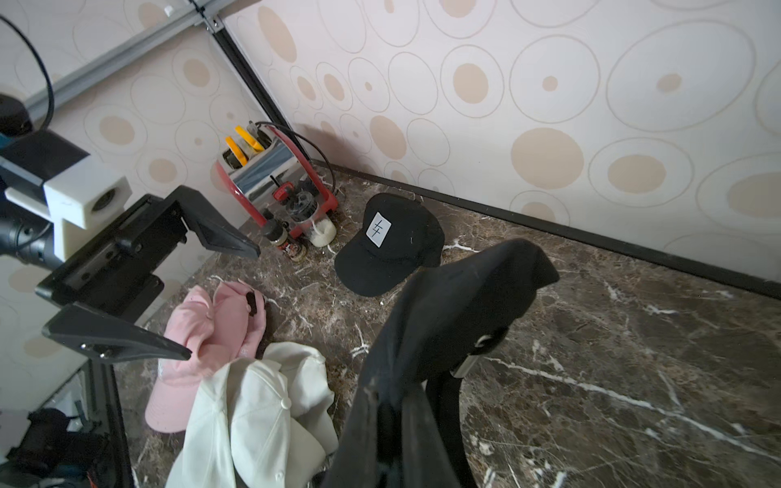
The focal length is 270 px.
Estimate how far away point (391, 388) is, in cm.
8.6
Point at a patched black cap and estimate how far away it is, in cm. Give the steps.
Pixel: (387, 242)
Edges: (366, 296), (421, 203)
Size in the image = √((421 - 366)² + (296 - 203)²) = 108 px
True size ≈ 18.9 cm
Depth = focal length · true size / size in the image = 270 · 18.9 / 108 = 47.2 cm
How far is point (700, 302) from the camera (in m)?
0.331
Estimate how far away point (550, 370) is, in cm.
34.5
